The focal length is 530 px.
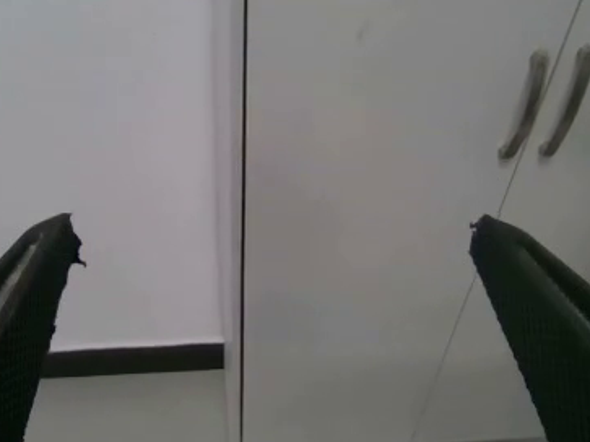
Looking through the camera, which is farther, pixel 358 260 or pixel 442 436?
pixel 442 436

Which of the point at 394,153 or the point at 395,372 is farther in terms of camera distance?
the point at 395,372

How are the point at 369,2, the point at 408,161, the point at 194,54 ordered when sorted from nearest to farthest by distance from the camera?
the point at 369,2
the point at 408,161
the point at 194,54

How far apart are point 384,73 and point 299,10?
76 millimetres

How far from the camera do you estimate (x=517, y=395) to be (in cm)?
65.4

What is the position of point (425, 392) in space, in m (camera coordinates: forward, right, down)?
(0.626, 0.150, 0.202)

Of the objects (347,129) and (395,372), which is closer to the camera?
(347,129)

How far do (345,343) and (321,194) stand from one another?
193mm

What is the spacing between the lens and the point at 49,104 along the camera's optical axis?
0.585 metres

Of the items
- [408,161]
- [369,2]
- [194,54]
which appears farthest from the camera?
[194,54]

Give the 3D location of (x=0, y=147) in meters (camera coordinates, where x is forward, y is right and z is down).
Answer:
(0.598, -0.353, -0.090)

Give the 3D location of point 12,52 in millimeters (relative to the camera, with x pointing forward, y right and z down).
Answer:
(548, -308, -184)

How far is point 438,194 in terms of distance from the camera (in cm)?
44.9

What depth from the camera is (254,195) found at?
408 mm

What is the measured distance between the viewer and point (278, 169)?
40.0cm

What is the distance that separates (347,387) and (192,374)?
35.8cm

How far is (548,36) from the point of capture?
1.282 feet

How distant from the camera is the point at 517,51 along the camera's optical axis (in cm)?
39.1

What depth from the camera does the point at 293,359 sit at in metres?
0.541

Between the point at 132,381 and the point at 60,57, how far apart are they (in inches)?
20.51

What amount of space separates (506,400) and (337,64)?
49.3cm

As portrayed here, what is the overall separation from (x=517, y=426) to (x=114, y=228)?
1.954 feet

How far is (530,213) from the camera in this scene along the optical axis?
480 millimetres
